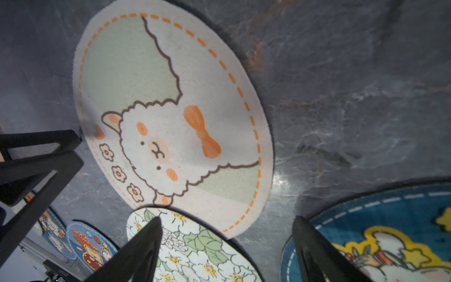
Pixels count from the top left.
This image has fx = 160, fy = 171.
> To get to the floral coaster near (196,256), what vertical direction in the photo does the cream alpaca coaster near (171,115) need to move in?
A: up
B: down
B: down
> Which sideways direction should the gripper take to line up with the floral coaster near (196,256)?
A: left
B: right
A: left
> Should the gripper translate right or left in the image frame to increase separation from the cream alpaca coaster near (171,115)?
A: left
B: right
B: right
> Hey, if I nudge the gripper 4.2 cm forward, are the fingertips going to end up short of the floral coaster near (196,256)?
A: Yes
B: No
B: No
